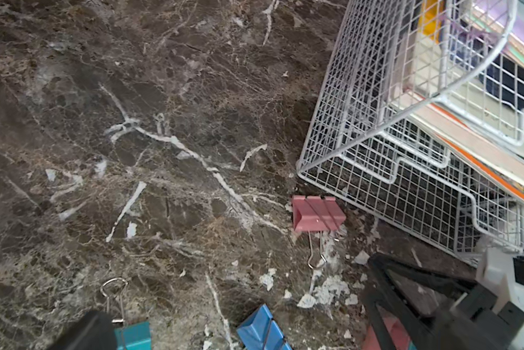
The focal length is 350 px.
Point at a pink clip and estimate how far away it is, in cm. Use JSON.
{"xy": [317, 214], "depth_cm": 35.8}
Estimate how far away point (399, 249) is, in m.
0.401
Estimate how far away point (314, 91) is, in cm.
43.0
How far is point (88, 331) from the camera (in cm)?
8.3
